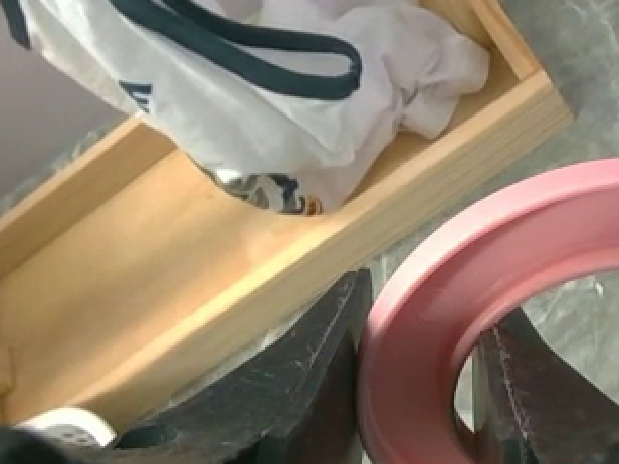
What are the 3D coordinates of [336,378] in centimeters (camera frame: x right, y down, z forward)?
(0.4, 1.9, 10.6)

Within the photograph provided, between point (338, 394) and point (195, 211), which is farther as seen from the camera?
point (195, 211)

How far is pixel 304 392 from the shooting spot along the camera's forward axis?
92 mm

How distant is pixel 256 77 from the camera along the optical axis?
0.408 meters

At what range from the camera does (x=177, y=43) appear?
0.392 metres

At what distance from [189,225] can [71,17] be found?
340mm

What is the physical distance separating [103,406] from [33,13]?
0.965ft

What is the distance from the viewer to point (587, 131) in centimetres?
52.2

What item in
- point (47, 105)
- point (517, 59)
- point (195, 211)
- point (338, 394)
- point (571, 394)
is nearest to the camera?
point (571, 394)

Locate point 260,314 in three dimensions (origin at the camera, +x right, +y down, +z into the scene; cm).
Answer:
(-3.4, 6.0, 60.3)

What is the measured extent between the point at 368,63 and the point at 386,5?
0.241 feet

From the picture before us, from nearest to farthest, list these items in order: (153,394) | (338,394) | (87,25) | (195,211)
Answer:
(338,394)
(87,25)
(153,394)
(195,211)

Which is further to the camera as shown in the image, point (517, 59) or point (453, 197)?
point (453, 197)

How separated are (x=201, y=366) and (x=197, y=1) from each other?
31.5 centimetres

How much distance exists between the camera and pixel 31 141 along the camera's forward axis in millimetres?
858

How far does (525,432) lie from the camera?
2.96 inches

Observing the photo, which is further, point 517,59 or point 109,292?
point 109,292

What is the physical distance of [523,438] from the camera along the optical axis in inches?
2.87

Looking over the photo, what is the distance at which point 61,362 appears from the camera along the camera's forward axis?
0.739 metres

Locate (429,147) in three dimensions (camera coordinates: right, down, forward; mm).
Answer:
(81, -58, 532)

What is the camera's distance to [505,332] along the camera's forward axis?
4.34 inches

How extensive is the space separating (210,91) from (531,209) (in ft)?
1.093

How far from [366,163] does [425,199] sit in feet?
0.191
